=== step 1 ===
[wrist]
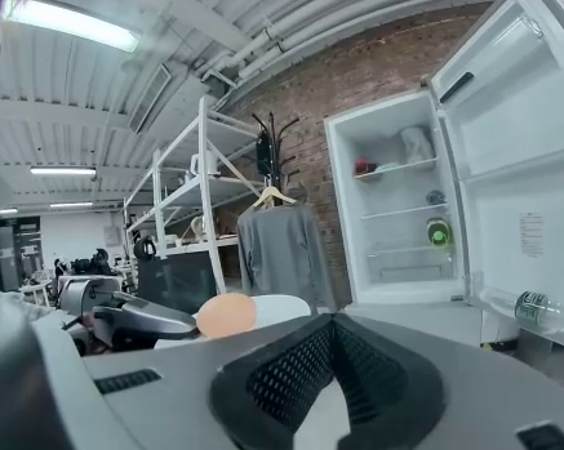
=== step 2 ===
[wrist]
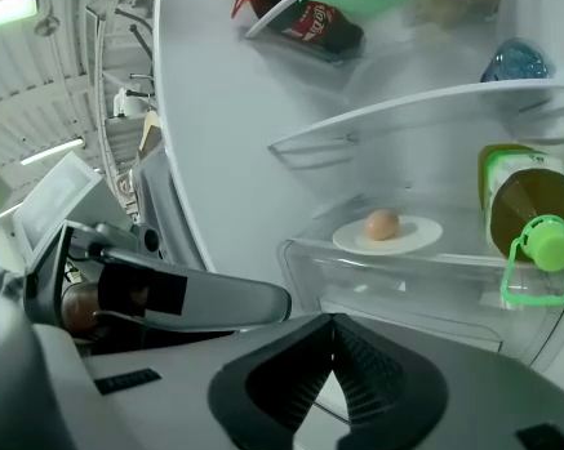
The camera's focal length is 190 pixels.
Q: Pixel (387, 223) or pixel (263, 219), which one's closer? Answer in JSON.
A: {"value": "pixel (387, 223)"}
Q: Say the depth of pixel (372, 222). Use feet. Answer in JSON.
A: {"value_ft": 0.8}
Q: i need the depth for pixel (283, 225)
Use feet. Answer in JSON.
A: {"value_ft": 1.1}
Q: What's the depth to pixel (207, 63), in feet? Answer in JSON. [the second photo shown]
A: {"value_ft": 0.8}
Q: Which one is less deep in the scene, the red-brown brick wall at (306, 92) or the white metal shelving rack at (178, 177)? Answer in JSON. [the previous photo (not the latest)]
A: {"value": "red-brown brick wall"}
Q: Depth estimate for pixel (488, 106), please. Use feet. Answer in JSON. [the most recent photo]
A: {"value_ft": 0.7}
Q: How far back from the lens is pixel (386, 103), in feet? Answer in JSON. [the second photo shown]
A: {"value_ft": 0.5}
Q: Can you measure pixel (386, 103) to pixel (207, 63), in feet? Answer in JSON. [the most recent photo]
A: {"value_ft": 0.8}
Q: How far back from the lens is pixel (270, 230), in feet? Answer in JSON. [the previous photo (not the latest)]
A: {"value_ft": 3.5}
